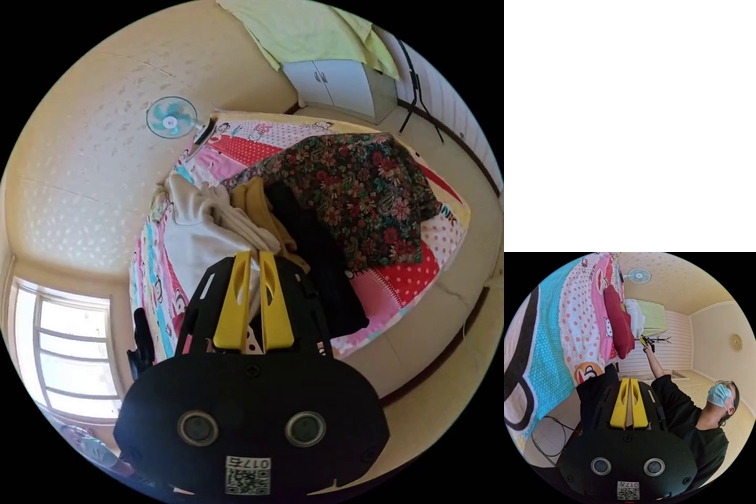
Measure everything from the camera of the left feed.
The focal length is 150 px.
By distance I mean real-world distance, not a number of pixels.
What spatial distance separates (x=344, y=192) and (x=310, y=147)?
0.131m

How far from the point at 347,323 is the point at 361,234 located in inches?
5.41

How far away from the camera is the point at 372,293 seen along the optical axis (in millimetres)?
186

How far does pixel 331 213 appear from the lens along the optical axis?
235 millimetres

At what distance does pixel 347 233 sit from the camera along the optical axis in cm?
21.4

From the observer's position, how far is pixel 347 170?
0.214 m

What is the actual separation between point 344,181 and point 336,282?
18.3 centimetres

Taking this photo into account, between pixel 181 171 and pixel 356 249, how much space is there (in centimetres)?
112.7

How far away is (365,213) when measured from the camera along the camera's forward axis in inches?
7.64

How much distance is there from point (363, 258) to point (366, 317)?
3.75 inches

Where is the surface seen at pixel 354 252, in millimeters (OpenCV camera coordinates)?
(164, -8, 205)

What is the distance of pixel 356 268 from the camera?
0.204m

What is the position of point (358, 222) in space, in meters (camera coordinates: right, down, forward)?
(0.172, -0.058, 0.202)

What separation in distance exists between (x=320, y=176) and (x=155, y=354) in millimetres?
1227

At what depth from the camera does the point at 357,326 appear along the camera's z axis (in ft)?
0.562

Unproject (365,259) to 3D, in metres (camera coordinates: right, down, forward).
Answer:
(0.180, 0.002, 0.195)

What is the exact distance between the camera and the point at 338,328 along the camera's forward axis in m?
0.178

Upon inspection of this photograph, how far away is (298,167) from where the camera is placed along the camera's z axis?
0.886ft
